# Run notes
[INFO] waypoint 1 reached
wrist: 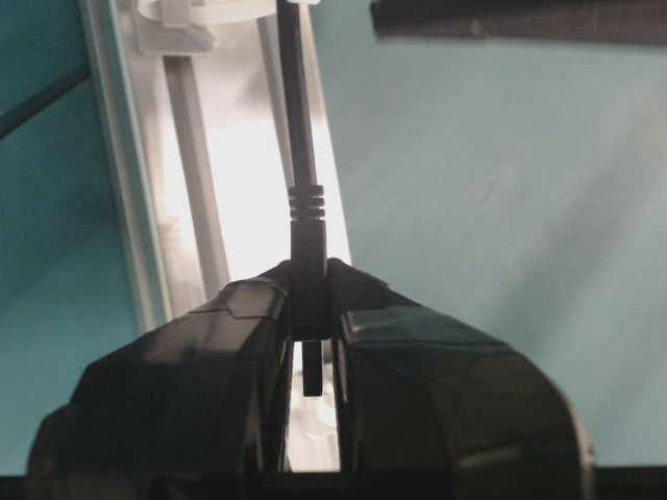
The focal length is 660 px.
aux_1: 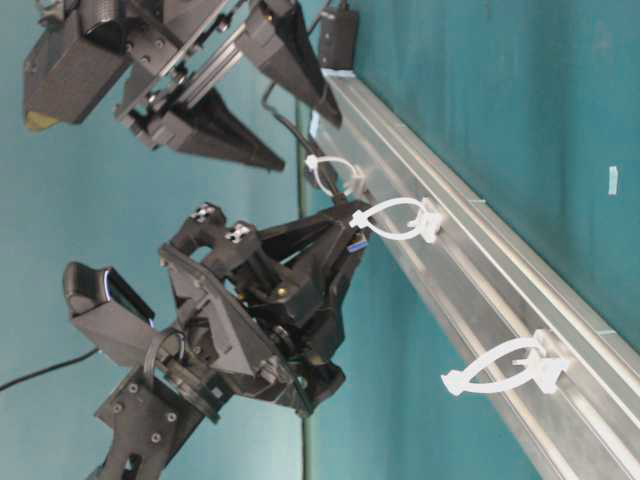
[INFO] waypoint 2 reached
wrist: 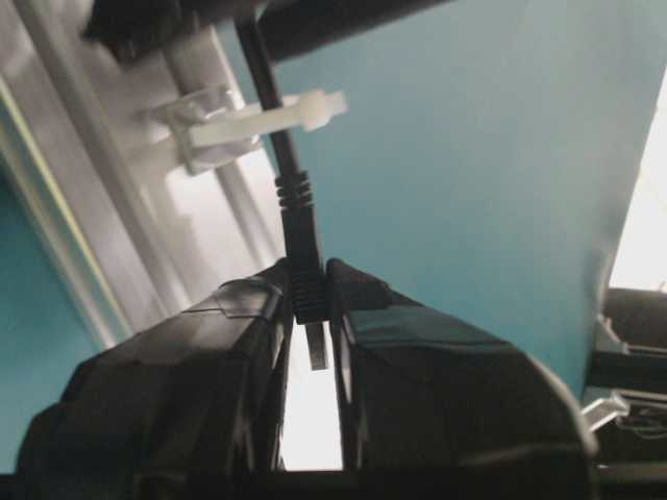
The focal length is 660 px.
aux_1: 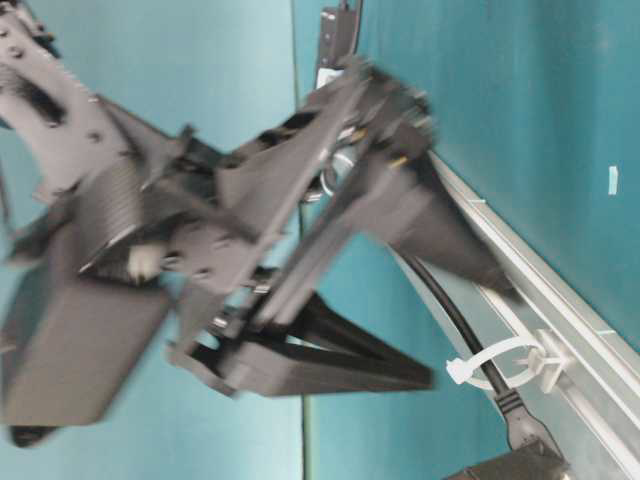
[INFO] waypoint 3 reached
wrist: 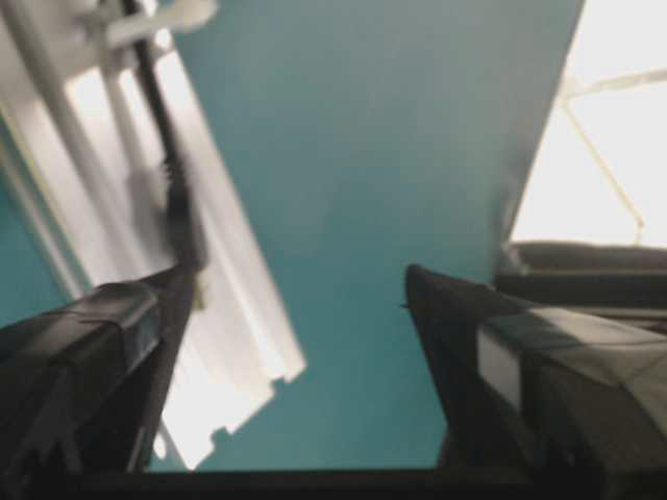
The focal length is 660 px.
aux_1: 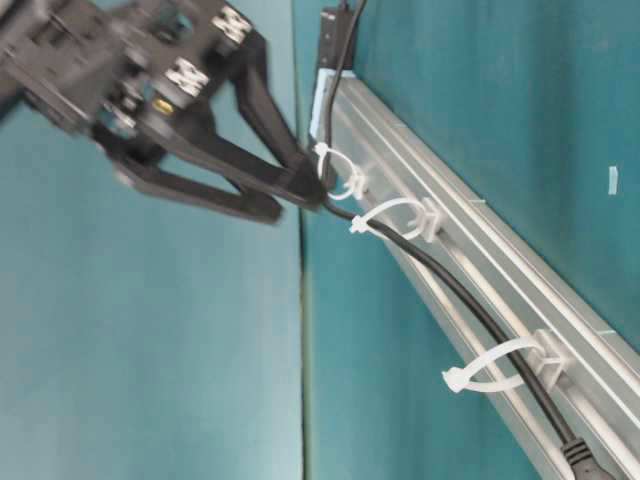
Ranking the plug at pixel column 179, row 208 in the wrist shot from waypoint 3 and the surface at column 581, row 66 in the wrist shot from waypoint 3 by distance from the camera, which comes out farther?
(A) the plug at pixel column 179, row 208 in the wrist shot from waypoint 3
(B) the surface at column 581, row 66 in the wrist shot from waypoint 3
(B)
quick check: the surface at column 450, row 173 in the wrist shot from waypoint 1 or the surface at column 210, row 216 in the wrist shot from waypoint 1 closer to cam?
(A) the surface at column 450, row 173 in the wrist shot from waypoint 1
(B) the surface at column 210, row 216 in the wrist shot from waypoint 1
(B)
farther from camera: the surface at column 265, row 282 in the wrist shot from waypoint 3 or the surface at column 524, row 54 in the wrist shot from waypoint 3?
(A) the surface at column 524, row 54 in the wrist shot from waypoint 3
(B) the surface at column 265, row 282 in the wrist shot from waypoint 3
(A)
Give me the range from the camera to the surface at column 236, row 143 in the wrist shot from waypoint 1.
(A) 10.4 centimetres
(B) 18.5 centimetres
(B)
